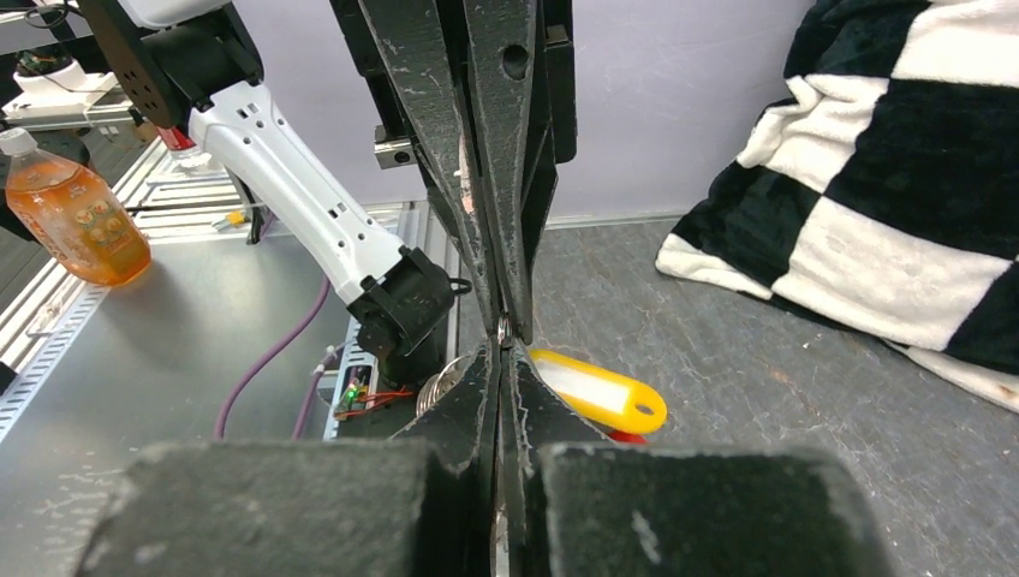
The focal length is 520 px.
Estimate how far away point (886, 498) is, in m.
0.44
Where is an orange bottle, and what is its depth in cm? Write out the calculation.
Location: (61, 201)
Edge pixels: (36, 236), (96, 176)
Apparent size = √((96 - 36)² + (236 - 176)²) = 85 px
True size ≈ 9.8 cm
Distance from the camera = focal length · true size / apparent size = 520 · 9.8 / 85 = 60.0 cm
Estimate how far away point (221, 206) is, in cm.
80.2
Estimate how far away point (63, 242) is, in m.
0.62
